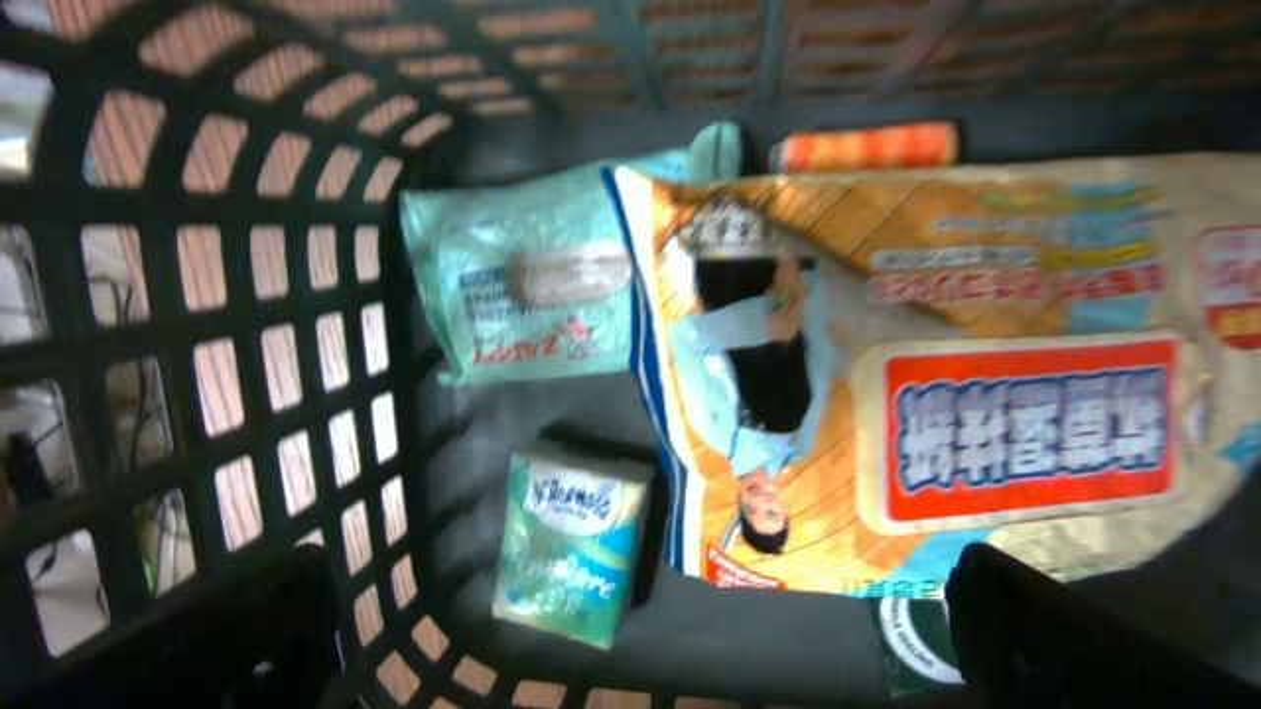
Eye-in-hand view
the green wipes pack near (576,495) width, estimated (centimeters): 5.2
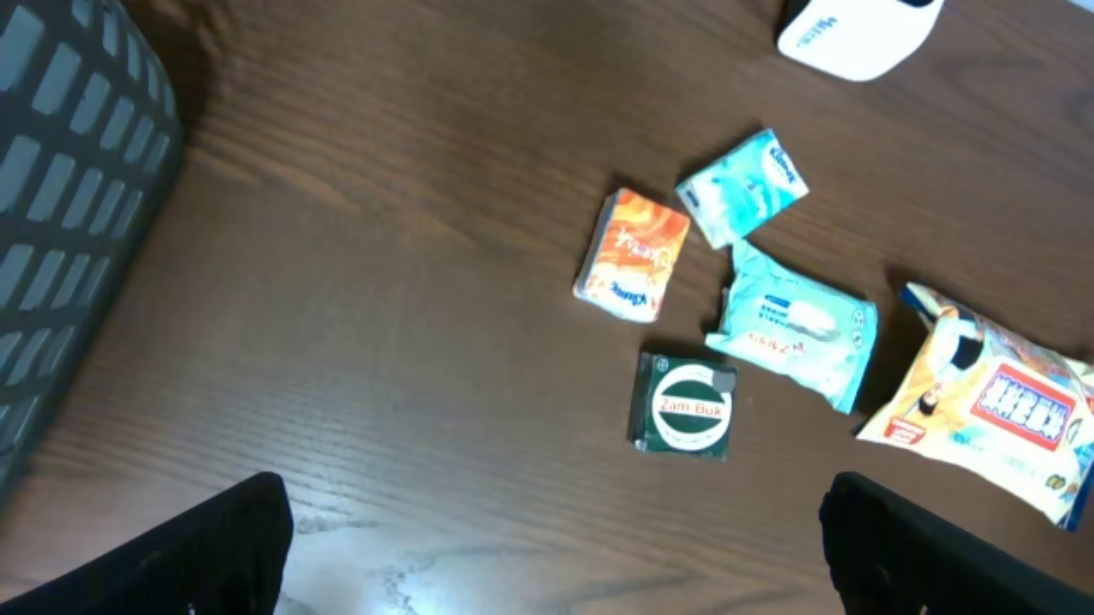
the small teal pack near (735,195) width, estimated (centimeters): 5.1
